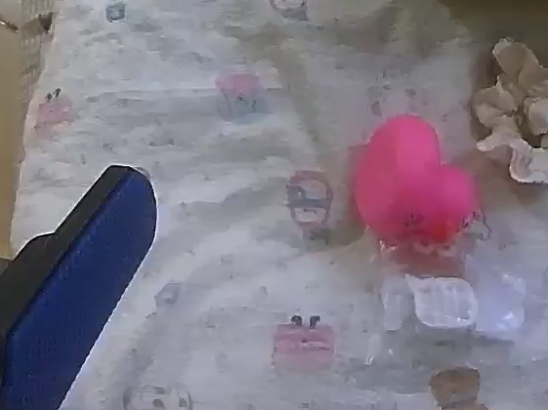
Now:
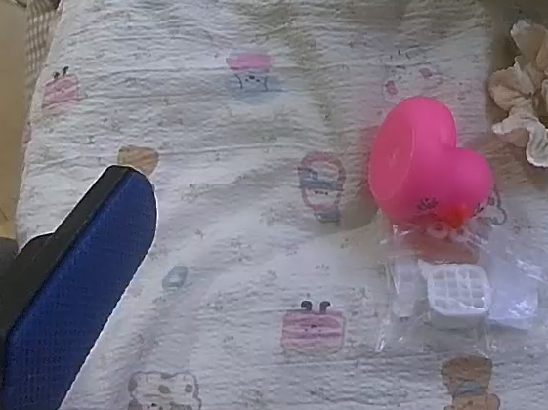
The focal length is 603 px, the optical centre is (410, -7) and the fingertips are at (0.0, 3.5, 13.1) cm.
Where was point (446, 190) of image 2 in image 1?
[432, 207]
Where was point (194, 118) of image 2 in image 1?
[185, 138]
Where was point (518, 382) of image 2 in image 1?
[505, 393]
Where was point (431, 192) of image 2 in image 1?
[417, 209]
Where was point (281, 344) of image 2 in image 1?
[273, 359]
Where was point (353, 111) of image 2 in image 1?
[339, 131]
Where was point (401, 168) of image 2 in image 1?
[388, 186]
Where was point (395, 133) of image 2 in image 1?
[380, 152]
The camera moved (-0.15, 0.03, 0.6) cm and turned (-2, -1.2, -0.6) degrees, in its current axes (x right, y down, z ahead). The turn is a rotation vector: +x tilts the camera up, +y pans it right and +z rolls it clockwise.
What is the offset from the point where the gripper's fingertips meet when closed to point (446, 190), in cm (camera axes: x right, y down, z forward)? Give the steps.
Same point in image 1: (432, 207)
Lens distortion: small
Without the rotation = (432, 207) rotated by (2, 1.2, 0.6) degrees = (442, 184)
Shift in y = 184 - 190 = -6 px, too small to triangulate
Estimated depth ~ 20.3 cm
Right of the camera ~ 1.3 cm
Down from the camera ~ 6.9 cm
Offset = (right, down, depth) - fingertips = (1.3, 6.9, 20.3) - (0.0, 3.5, 13.1) = (1.3, 3.4, 7.2) cm
If I closed now, would that point be between the fingertips? no
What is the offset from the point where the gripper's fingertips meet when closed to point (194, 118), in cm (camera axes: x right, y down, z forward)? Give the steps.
Same point in image 1: (185, 138)
Lens distortion: too large to triangulate
Estimated depth ~ 23.6 cm
Right of the camera ~ -9.0 cm
Down from the camera ~ 5.2 cm
Offset = (right, down, depth) - fingertips = (-9.0, 5.2, 23.6) - (0.0, 3.5, 13.1) = (-9.0, 1.7, 10.5) cm
If I closed now, would that point be between the fingertips? no
